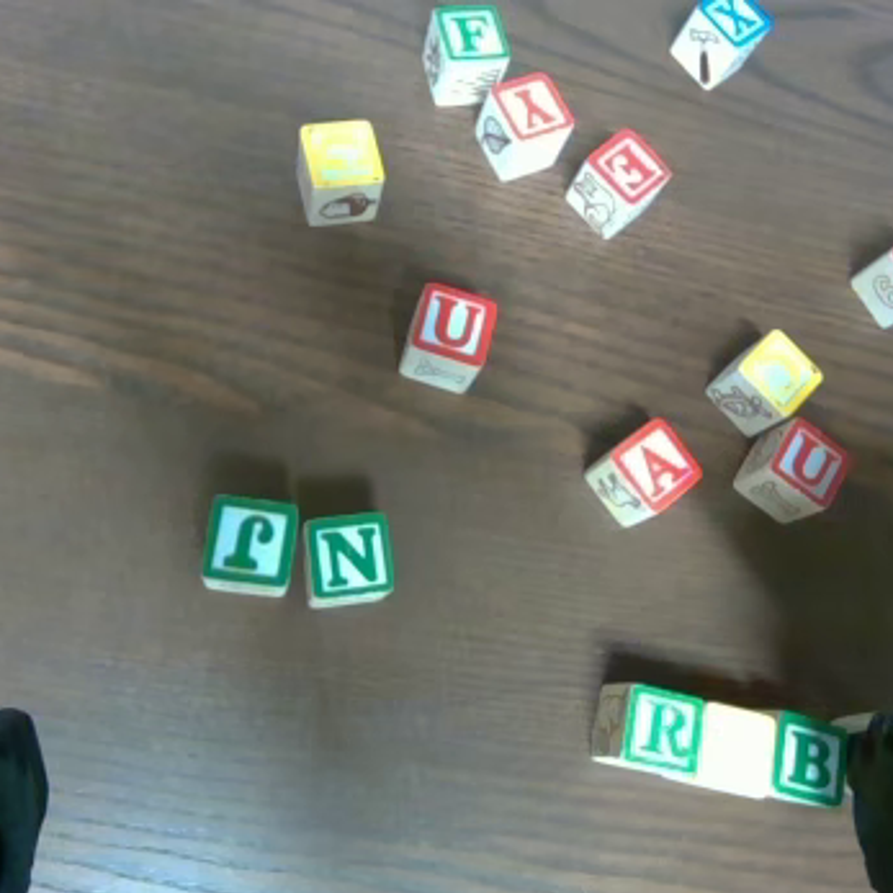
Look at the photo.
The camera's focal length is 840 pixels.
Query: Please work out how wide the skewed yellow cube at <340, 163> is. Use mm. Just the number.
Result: 34
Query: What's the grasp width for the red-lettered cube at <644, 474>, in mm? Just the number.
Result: 38
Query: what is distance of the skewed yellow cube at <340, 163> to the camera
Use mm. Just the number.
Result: 341
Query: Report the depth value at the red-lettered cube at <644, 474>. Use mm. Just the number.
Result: 331
